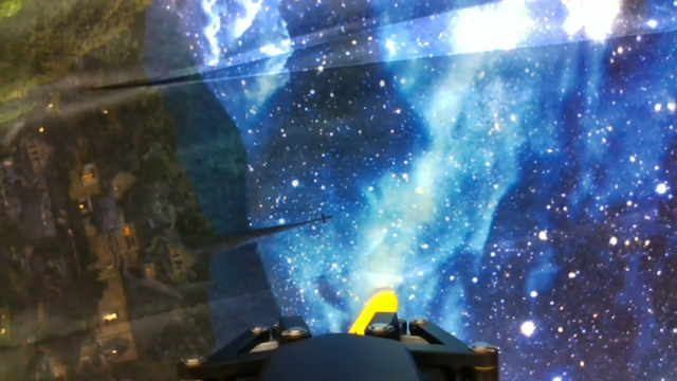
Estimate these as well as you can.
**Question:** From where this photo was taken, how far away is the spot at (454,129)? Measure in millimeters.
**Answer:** 290 millimeters.

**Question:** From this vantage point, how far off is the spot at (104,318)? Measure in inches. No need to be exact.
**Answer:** 11 inches.

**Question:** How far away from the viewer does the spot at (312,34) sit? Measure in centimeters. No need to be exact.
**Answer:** 29 centimeters.

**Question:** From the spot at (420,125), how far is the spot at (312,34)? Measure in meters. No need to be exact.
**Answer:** 0.08 meters.

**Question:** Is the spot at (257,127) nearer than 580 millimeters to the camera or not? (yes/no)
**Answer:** Yes.

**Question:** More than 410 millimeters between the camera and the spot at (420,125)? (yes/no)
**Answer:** No.

